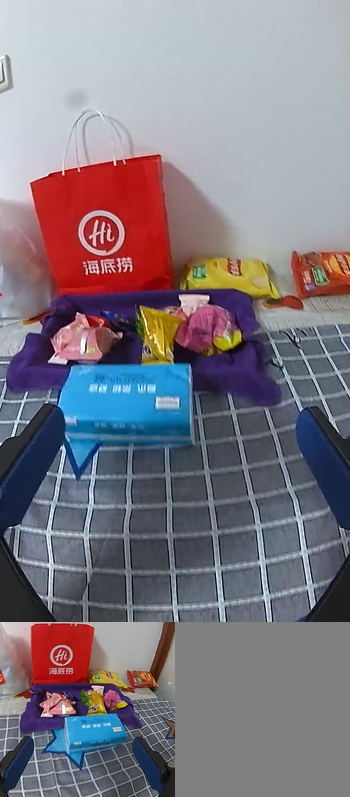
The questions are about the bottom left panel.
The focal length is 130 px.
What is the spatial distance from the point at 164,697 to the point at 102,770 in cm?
63.4

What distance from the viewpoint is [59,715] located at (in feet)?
1.281

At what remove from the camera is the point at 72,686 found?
527mm

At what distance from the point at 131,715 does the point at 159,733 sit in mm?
131

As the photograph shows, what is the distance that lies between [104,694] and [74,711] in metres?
0.166

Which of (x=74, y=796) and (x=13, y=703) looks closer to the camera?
(x=74, y=796)

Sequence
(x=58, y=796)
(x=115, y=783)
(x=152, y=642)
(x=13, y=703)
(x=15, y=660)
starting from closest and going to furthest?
(x=58, y=796), (x=115, y=783), (x=15, y=660), (x=13, y=703), (x=152, y=642)

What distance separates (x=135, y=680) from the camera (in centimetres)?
64.5

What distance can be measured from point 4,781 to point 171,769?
0.104 metres

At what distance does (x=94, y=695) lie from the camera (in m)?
0.406

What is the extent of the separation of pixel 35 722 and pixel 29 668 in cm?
31.0

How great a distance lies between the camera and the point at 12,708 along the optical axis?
41.0cm

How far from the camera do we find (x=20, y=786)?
0.224m

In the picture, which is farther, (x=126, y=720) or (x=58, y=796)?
(x=126, y=720)

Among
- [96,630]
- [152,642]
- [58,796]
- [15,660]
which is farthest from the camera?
[152,642]

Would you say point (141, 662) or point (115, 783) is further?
point (141, 662)

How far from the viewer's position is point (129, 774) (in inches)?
11.28

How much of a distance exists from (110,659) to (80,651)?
9.03 inches

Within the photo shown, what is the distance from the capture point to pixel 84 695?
44.0cm

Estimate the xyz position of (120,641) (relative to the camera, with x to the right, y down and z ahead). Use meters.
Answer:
(0.166, -0.335, 0.565)

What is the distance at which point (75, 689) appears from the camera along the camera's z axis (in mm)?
533

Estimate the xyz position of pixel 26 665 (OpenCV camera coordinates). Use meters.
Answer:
(-0.275, -0.197, 0.516)

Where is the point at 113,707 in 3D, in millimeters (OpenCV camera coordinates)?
(94, -5, 459)
